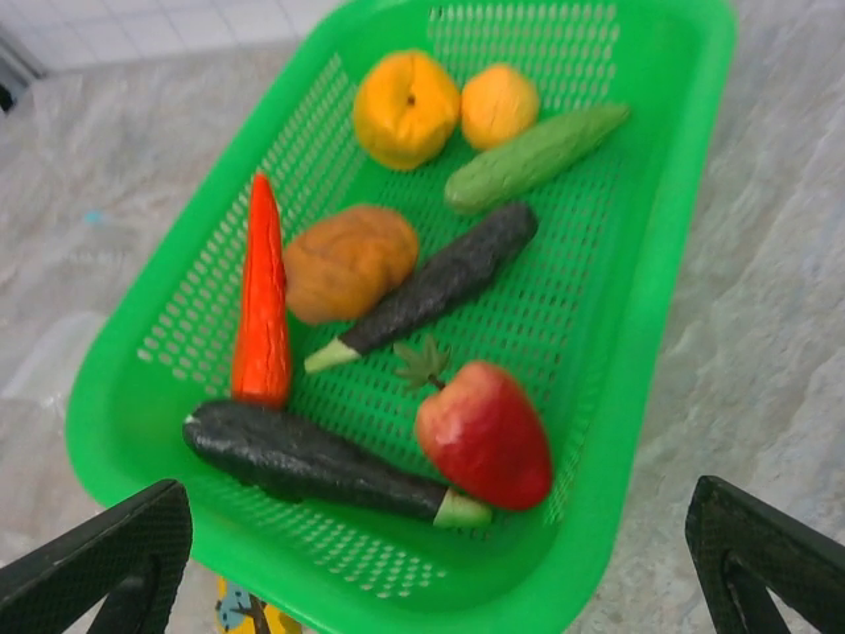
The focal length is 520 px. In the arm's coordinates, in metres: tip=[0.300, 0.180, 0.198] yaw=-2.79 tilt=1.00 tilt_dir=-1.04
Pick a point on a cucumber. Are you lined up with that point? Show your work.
Cucumber: at (503, 172)
Spot straight below the gripper: (520, 561)
Offset right in the image: about 0.004 m
Offset up in the image: about 0.232 m
Image right, in the arm's axes = (cos(yaw), sin(yaw)) = (cos(-2.79), sin(-2.79)) = (-0.939, -0.344)
Image up, in the arm's axes = (-sin(yaw), cos(yaw)) = (0.344, -0.939)
Move = offset right * image right + offset up * image up = 0.004 * (-0.939, -0.344) + 0.232 * (0.344, -0.939) = (0.076, -0.219) m
Target = tip + move = (0.300, 0.180) + (0.076, -0.219) = (0.376, -0.039) m
Distance to move = sqrt(0.076^2 + (-0.219)^2) = 0.232 m
Lined up (within 0.02 m)? 0.232 >= 0.02, so no
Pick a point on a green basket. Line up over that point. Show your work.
Green basket: at (573, 316)
Spot straight below the gripper: (520, 561)
Offset right in the image: about 0.034 m
Offset up in the image: about 0.137 m
Image right, in the arm's axes = (cos(yaw), sin(yaw)) = (cos(-2.79), sin(-2.79)) = (-0.939, -0.344)
Image up, in the arm's axes = (-sin(yaw), cos(yaw)) = (0.344, -0.939)
Move = offset right * image right + offset up * image up = 0.034 * (-0.939, -0.344) + 0.137 * (0.344, -0.939) = (0.015, -0.140) m
Target = tip + move = (0.300, 0.180) + (0.015, -0.140) = (0.315, 0.040) m
Distance to move = sqrt(0.015^2 + (-0.140)^2) = 0.141 m
Lined up already (within 0.02 m)? 0.141 >= 0.02, so no
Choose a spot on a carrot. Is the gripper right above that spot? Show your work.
Carrot: at (262, 366)
Spot straight below the gripper: (520, 561)
Offset right in the image: about -0.144 m
Offset up in the image: about 0.107 m
Image right, in the arm's axes = (cos(yaw), sin(yaw)) = (cos(-2.79), sin(-2.79)) = (-0.939, -0.344)
Image up, in the arm's axes = (-sin(yaw), cos(yaw)) = (0.344, -0.939)
Move = offset right * image right + offset up * image up = -0.144 * (-0.939, -0.344) + 0.107 * (0.344, -0.939) = (0.172, -0.051) m
Target = tip + move = (0.300, 0.180) + (0.172, -0.051) = (0.472, 0.129) m
Distance to move = sqrt(0.172^2 + (-0.051)^2) = 0.179 m
Lined up (within 0.02 m)? 0.179 >= 0.02, so no
